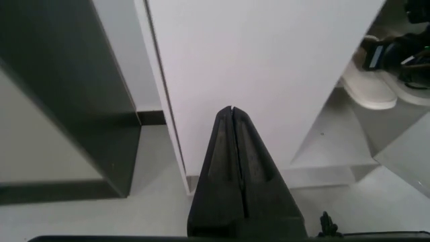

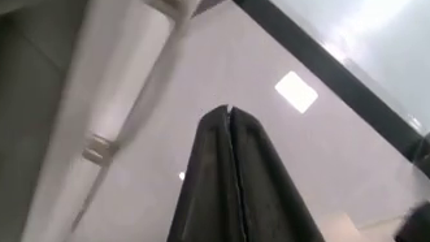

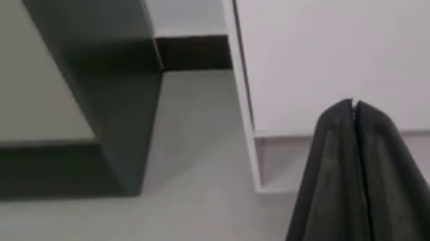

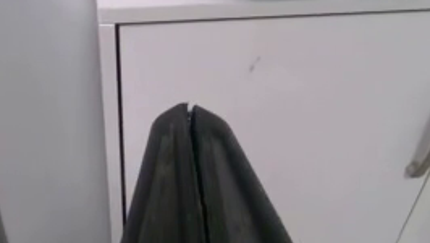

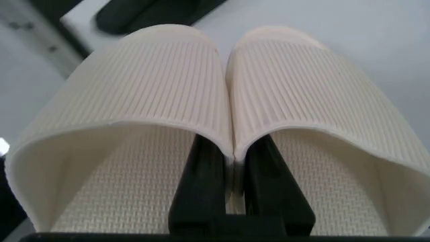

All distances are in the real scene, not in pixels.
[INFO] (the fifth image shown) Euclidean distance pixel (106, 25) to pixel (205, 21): 18.7 cm
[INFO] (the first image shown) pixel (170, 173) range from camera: 60.6 cm
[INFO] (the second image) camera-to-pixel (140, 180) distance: 90.8 cm
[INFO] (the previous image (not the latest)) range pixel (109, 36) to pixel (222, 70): 6.3 cm
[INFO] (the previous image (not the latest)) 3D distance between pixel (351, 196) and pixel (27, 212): 43.9 cm
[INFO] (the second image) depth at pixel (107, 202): 89.0 cm
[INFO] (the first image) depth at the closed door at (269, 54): 24.1 cm
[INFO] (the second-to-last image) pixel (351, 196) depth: 37.3 cm
